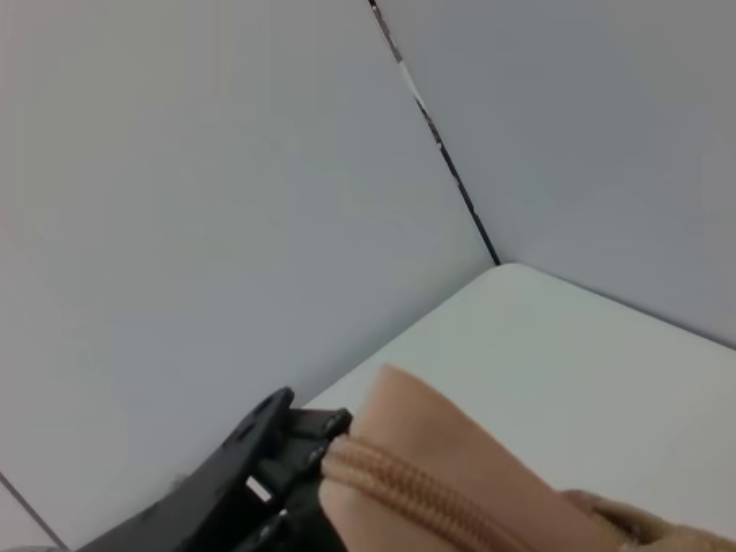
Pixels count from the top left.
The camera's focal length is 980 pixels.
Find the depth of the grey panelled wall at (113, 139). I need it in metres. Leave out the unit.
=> 0.667
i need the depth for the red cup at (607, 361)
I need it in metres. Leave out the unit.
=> No red cup in this image
